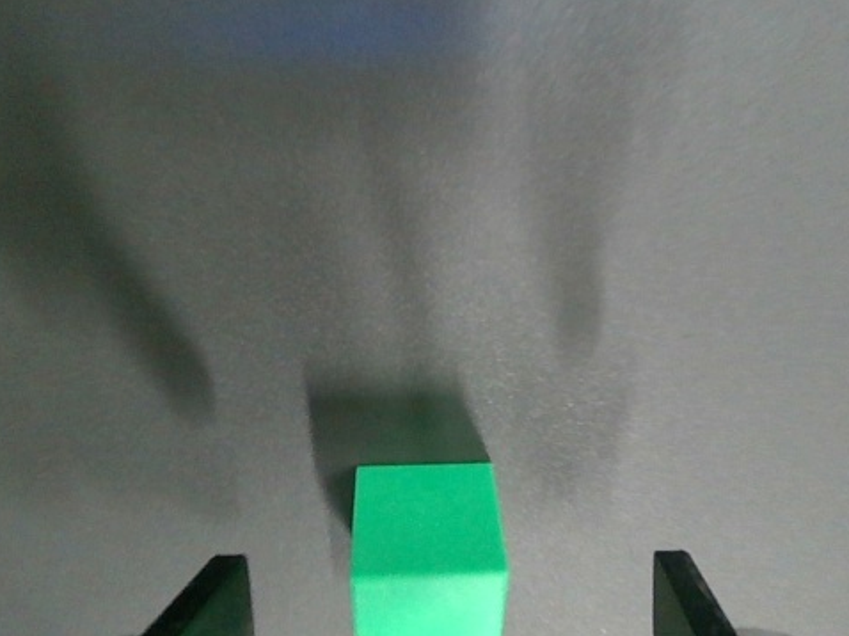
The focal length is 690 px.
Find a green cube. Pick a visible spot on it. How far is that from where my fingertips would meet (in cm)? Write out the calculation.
Where the fingertips would meet: at (454, 598), depth ≈ 16.4 cm
Green cube: at (430, 556), depth ≈ 15.3 cm
Forward = object depth - fingertip depth = 15.3 - 16.4 = -1.1 cm
Right of the fingertips ≈ -0.5 cm
Down from the fingertips ≈ -1.3 cm
Distance = √(forward² + right² + down²) = √((-1.1)² + (-0.5)² + (-1.3)²) = 1.8 cm
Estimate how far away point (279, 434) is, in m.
0.165
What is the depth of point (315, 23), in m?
0.117
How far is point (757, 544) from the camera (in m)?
0.211
